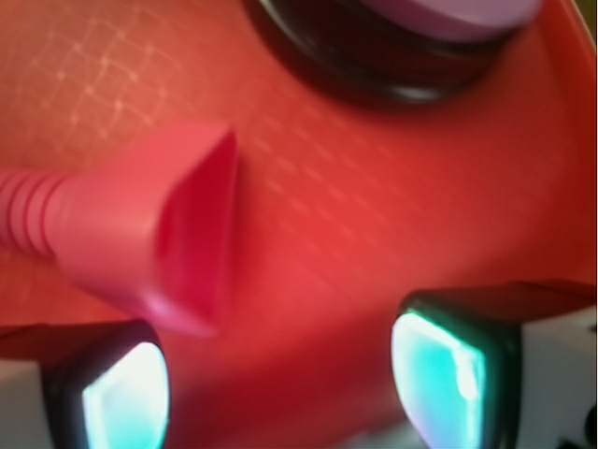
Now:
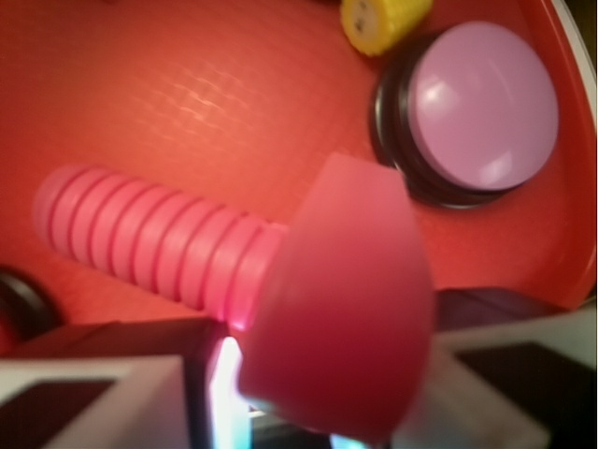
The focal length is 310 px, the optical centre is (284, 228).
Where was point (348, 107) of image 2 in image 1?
out of view
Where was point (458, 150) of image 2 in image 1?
out of view
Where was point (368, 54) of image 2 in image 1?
out of view
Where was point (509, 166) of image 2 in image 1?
out of view
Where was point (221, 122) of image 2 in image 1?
out of view
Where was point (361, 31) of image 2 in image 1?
out of view
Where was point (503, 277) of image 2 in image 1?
[493, 228]
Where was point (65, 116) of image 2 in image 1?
out of view
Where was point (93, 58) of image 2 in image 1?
out of view
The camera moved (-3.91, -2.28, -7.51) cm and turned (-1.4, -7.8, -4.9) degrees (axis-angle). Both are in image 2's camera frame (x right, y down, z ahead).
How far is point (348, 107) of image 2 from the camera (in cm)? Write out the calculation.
In image 1: out of view, so can't triangulate
Depth by eye ≈ 15.4 cm
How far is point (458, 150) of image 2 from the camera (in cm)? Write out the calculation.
In image 1: out of view, so can't triangulate
Depth by eye ≈ 12.6 cm
